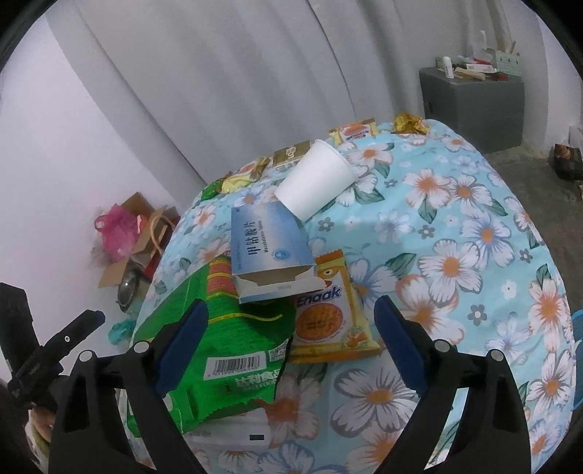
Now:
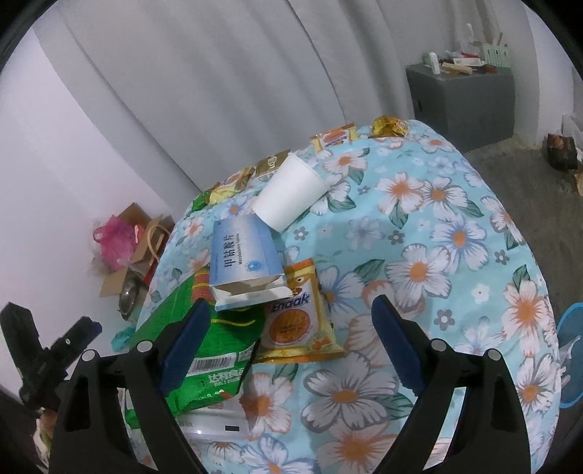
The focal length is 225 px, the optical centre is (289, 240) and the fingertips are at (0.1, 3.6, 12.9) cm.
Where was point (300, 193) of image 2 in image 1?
[327, 182]
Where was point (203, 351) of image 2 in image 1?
[221, 349]
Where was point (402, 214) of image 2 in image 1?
[430, 209]
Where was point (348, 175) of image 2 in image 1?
[375, 168]
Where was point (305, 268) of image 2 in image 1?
[334, 260]
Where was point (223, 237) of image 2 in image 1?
[244, 224]
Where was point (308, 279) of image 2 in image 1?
[337, 272]
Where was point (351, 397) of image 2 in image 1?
[386, 397]
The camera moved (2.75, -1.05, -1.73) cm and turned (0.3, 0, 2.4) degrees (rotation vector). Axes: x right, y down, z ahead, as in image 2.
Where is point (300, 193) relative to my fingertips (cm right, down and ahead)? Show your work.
Same point in image 1: (327, 182)
Lens distortion: too large to triangulate
Depth by eye ≈ 26.0 cm
Right of the camera = (x - centre x) × depth / focal length = (300 - 289) × 26.0 / 225 = 1.3 cm
Down from the camera = (y - centre y) × depth / focal length = (193 - 240) × 26.0 / 225 = -5.4 cm
From the fingertips = (right, down, depth) - fingertips = (1.3, -5.4, 26.0) - (0.1, 3.6, 12.9) = (1.2, -9.0, 13.1) cm
Between the fingers? no
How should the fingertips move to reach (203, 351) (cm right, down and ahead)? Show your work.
Same point in image 1: (221, 349)
Lens distortion: too large to triangulate
Depth by eye ≈ 15.2 cm
Right of the camera ≈ -6.8 cm
Down from the camera ≈ 8.7 cm
From the fingertips = (right, down, depth) - fingertips = (-6.8, 8.7, 15.2) - (0.1, 3.6, 12.9) = (-6.9, 5.1, 2.3) cm
Between the fingers? no
